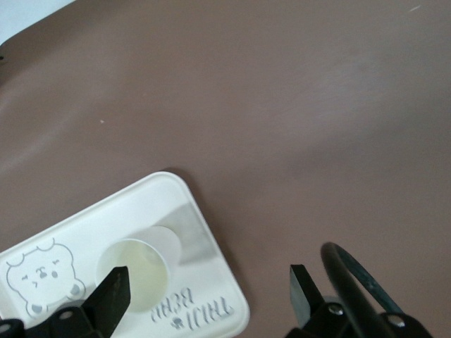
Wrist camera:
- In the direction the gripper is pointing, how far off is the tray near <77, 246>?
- The remaining forward travel before the fingers are even with the tray near <77, 246> is 18.5 cm.
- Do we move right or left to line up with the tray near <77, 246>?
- For alignment with the tray near <77, 246>, the direction of travel is left.
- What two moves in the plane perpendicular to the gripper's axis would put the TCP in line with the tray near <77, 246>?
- The in-plane displacement from the gripper axis to the tray near <77, 246> amounts to 18.2 cm to the left and 6.2 cm down.
